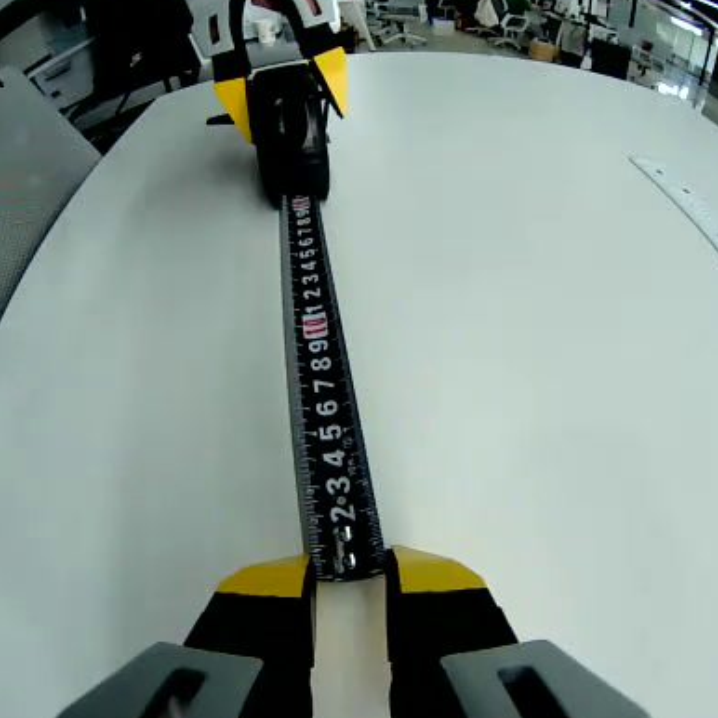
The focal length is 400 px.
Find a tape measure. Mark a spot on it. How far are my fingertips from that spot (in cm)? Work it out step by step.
Where the fingertips would meet: pixel (351, 548), depth: about 12.5 cm
Tape measure: pixel (337, 508), depth: about 11.8 cm
Forward = object depth - fingertip depth = 11.8 - 12.5 = -0.7 cm
Right of the fingertips: about -0.5 cm
Down from the fingertips: about -1.8 cm
Distance = sqrt(forward^2 + right^2 + down^2) = sqrt((-0.7)^2 + (-0.5)^2 + (-1.8)^2) = 2.0 cm
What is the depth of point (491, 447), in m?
0.145
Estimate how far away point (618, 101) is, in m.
0.400
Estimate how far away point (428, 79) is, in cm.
40.1
